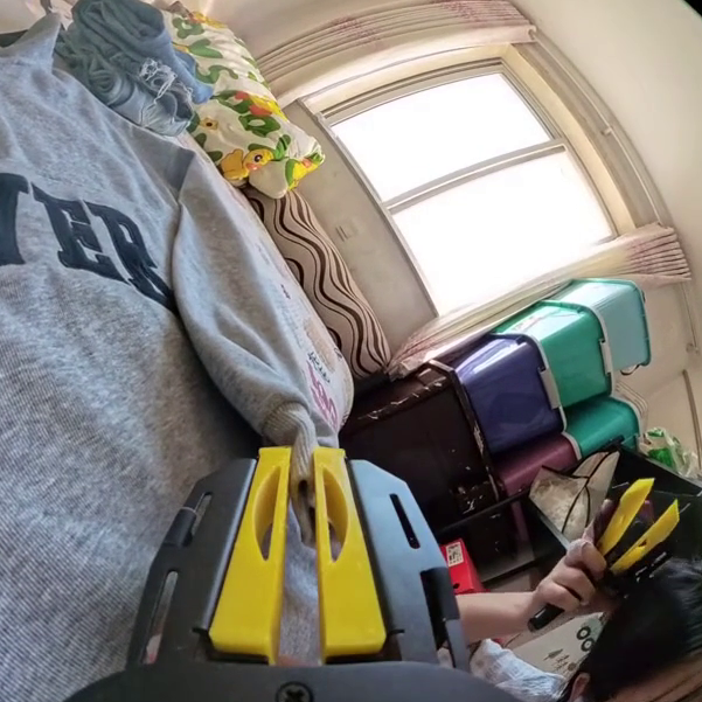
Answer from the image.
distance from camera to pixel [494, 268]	2210 mm
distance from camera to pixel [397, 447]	1354 mm
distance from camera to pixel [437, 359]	1731 mm
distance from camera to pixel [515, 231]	2213 mm
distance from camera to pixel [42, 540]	66 mm
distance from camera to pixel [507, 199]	2226 mm
